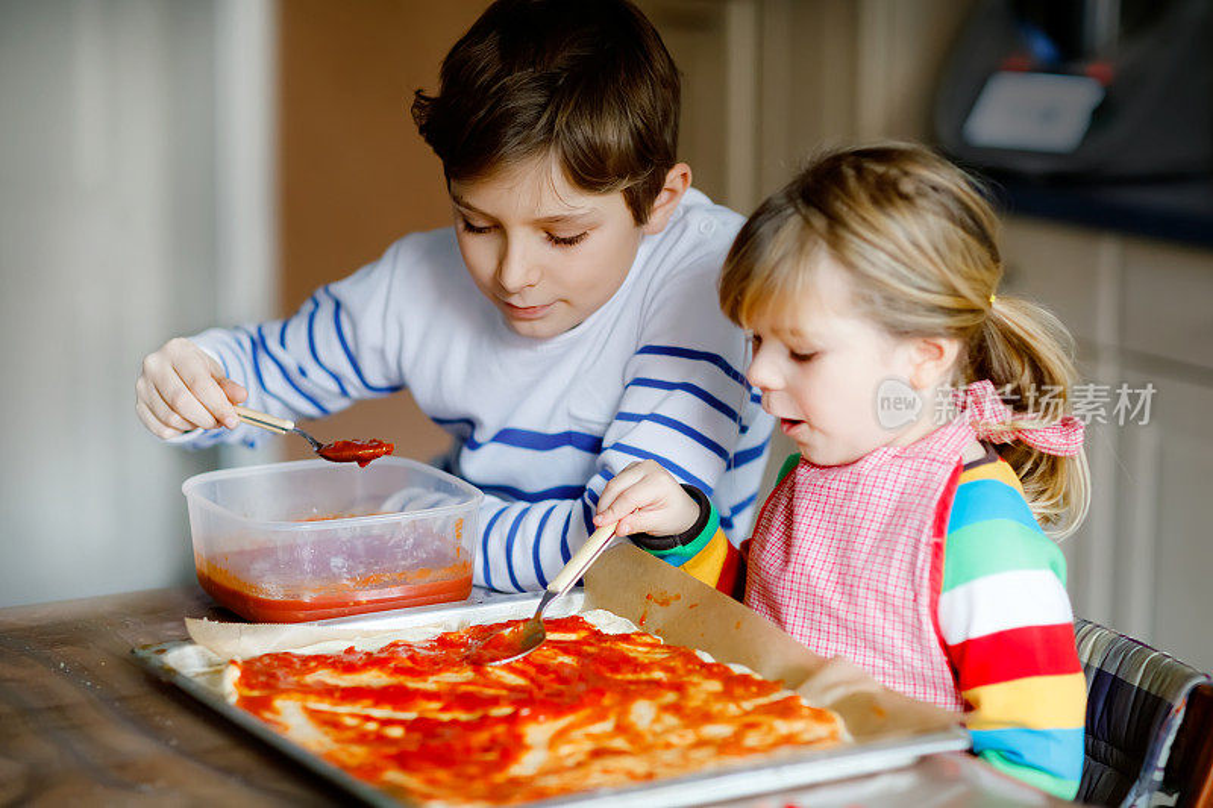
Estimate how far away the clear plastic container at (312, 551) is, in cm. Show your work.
Edges: (192, 551), (479, 517)
True size ≈ 17.6 cm
Size in pixels = sqrt((479 - 192)^2 + (551 - 517)^2) = 289 px
Focal length ≈ 2770 px
Depth = focal length * true size / size in pixels = 2770 * 17.6 / 289 = 168.7 cm
